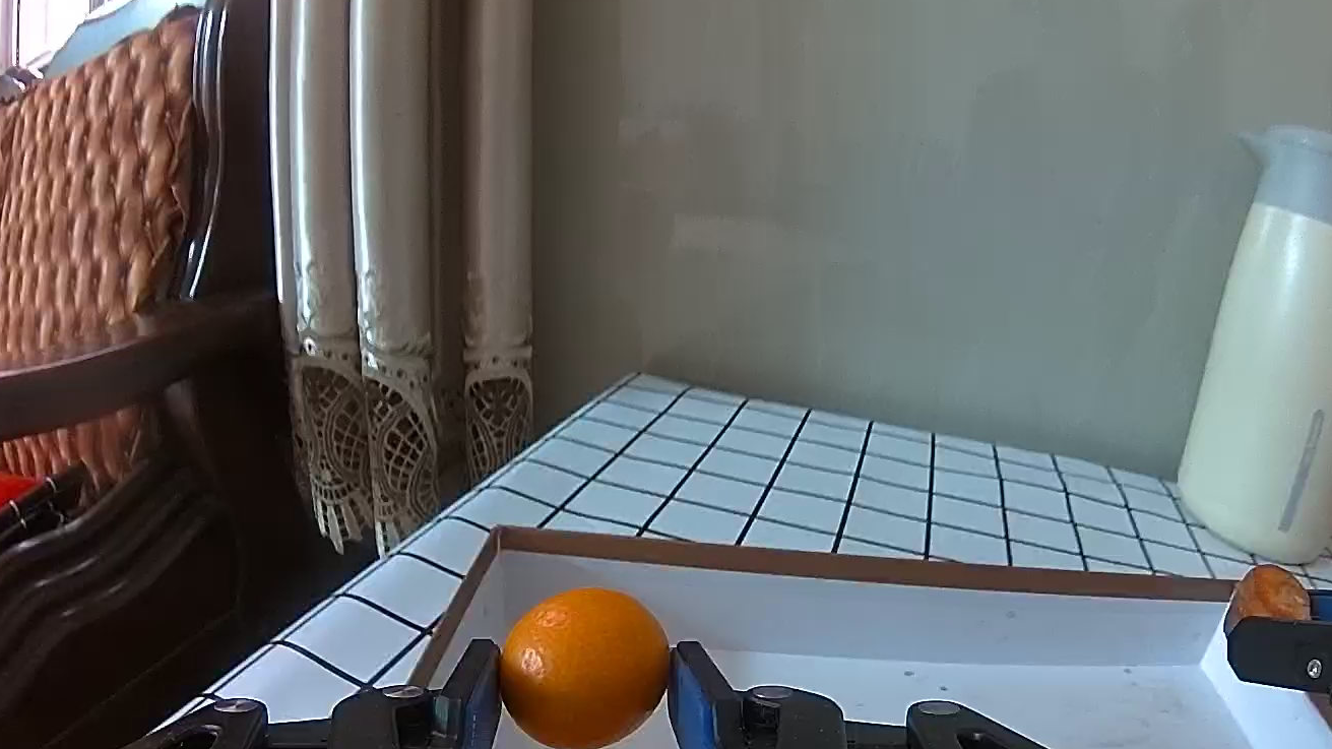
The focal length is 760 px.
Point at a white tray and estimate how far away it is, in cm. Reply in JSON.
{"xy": [1108, 671], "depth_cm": 26.5}
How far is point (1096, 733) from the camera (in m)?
0.234
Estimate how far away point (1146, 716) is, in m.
0.238
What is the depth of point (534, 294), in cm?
64.9
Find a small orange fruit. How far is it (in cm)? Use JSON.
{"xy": [584, 662], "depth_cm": 13.3}
